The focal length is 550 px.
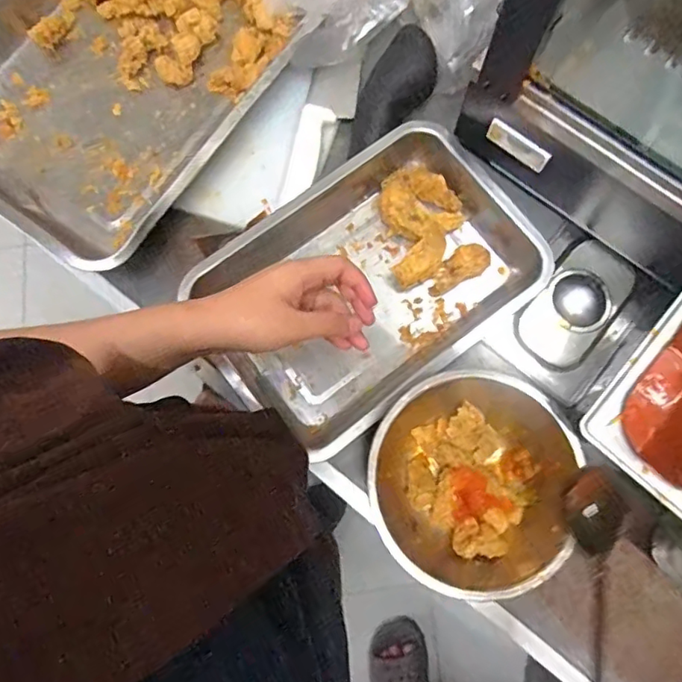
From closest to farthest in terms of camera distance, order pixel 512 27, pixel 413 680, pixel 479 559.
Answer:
pixel 512 27
pixel 479 559
pixel 413 680

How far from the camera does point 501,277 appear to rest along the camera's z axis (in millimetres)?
545

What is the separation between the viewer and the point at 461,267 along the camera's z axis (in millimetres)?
528

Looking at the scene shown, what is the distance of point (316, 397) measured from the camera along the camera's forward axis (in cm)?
52.2

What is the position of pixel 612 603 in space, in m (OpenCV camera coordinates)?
(0.240, 0.231, 0.493)

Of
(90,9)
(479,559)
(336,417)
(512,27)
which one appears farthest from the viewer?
(90,9)

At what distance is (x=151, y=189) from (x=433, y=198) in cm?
27.9

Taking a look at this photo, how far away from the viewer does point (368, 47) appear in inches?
21.85

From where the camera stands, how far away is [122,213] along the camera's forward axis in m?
0.54

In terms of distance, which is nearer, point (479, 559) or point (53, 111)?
point (479, 559)

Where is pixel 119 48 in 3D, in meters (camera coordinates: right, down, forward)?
(-0.229, -0.304, 0.569)

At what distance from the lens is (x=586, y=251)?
0.54 m

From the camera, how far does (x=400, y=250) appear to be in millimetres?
553

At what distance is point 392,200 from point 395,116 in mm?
91

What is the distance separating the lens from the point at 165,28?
56.7 centimetres

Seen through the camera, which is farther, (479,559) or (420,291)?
(420,291)

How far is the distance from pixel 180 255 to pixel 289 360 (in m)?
0.15

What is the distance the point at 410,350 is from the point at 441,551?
0.590 ft

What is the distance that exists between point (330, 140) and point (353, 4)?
130mm

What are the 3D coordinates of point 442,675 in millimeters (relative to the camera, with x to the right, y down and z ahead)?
(207, 680, 1148)

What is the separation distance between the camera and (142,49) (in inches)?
22.14

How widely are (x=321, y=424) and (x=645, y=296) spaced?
33.7cm

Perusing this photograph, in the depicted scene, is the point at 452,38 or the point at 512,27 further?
the point at 452,38
